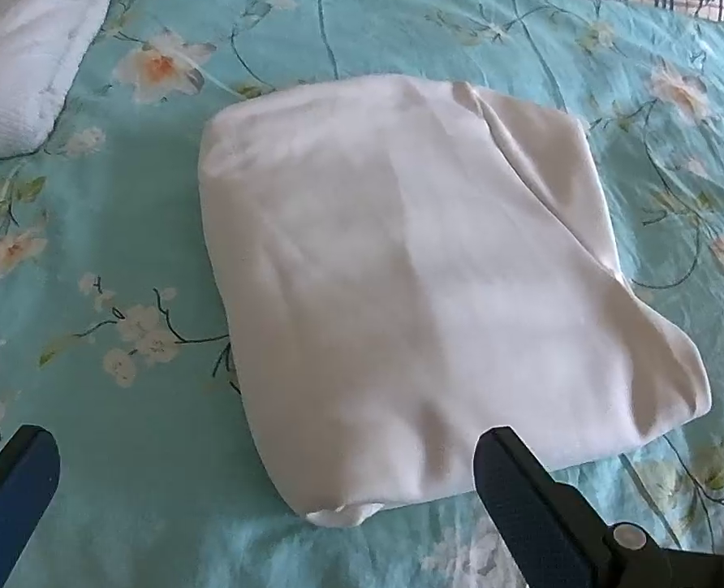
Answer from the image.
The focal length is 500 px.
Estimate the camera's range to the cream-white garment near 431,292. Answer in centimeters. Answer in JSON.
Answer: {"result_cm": 23.5}
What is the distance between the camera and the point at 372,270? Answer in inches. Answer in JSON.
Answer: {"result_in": 9.6}
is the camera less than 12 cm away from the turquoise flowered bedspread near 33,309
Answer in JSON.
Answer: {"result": false}
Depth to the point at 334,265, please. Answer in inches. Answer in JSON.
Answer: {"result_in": 9.6}
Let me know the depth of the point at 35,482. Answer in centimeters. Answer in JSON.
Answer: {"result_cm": 8.6}
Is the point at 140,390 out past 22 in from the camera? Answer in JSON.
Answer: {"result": false}
